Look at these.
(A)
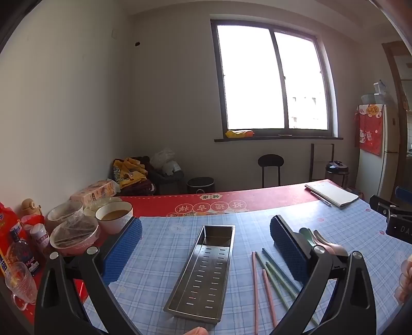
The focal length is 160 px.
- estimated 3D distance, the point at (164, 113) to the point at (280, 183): 1.32 m
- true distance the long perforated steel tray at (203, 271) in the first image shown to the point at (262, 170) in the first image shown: 1.24 m
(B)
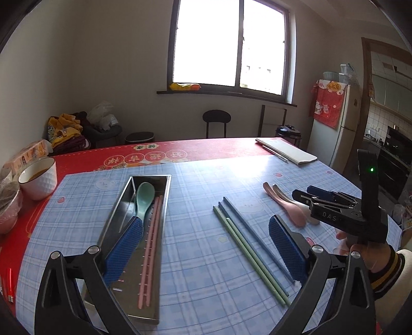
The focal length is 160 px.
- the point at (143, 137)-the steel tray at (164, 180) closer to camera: the steel tray at (164, 180)
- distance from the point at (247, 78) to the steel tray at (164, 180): 1.58 m
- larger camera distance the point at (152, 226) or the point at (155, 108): the point at (155, 108)
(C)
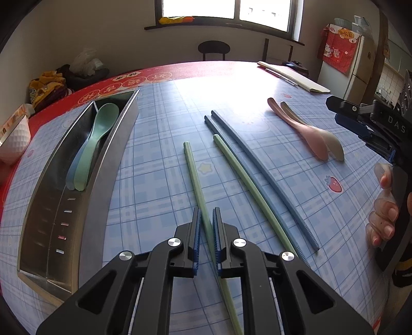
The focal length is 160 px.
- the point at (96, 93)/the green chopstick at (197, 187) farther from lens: the point at (96, 93)
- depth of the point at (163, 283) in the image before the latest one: 0.17 m
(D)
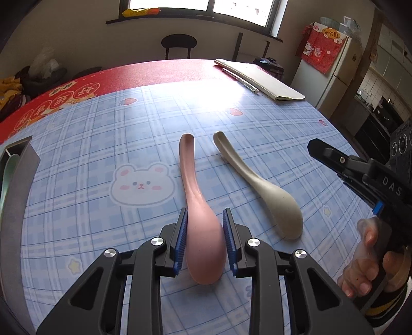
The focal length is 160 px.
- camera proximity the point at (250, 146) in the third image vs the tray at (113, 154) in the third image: the tray at (113, 154) in the third image
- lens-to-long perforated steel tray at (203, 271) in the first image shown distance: 0.32 m
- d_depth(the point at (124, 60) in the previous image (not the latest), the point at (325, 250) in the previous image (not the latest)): 0.75 m
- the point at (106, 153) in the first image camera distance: 0.96 m
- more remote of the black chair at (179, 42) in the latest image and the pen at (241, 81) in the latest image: the black chair
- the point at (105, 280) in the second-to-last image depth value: 0.05 m
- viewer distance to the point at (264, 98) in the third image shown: 0.29 m
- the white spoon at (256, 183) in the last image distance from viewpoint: 0.16 m
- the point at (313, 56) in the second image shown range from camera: 1.25 m
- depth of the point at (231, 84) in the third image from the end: 1.41 m
